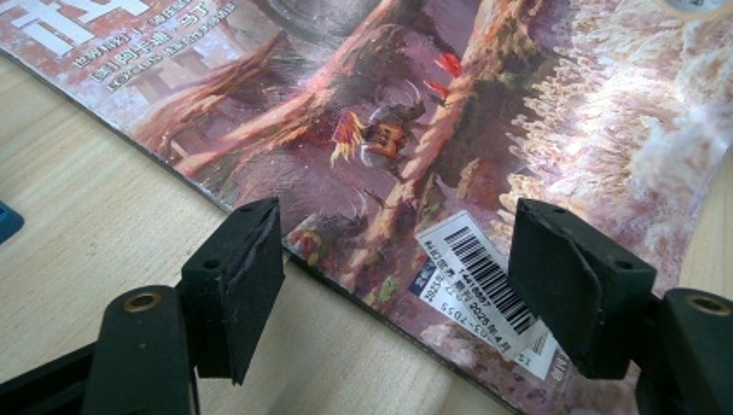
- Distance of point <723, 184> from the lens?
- 13.7 cm
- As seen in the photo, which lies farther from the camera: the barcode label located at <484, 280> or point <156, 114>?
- point <156, 114>
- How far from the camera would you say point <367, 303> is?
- 10.1 cm
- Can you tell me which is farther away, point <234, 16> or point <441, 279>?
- point <234, 16>
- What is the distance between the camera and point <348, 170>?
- 12.0 cm
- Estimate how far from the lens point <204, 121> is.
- 12.6 cm
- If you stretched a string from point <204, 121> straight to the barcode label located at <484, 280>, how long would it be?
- 10.3 cm
